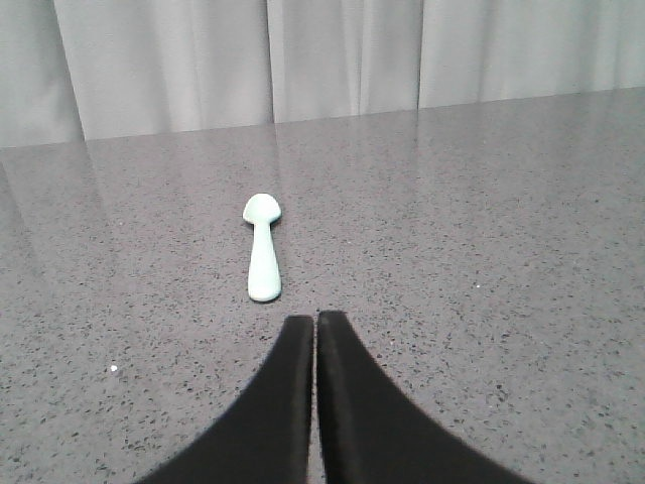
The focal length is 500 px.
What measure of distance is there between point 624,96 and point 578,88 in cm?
6.9

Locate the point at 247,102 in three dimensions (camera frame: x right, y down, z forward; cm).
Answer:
(-9.2, -17.3, 73.6)

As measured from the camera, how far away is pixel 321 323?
0.11m

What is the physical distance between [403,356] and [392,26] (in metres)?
0.58

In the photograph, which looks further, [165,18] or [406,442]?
[165,18]

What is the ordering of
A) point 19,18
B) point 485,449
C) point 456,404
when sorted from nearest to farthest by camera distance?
1. point 485,449
2. point 456,404
3. point 19,18

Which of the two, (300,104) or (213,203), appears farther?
(300,104)

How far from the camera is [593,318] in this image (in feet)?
0.95

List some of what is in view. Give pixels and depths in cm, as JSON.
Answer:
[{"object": "spoon", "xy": [263, 253], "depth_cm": 36.3}, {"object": "curtain", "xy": [333, 61], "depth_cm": 74.1}]

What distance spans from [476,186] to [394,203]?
87 mm

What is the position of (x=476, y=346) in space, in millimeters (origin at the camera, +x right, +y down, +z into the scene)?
(90, 69, 272)

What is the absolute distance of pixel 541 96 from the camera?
2.653 feet

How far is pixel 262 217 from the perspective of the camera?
0.42 meters

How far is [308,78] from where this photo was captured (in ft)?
2.42

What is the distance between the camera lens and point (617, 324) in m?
0.28

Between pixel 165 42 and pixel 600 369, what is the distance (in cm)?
64.7

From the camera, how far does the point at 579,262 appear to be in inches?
13.53

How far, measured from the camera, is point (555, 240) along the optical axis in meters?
0.37
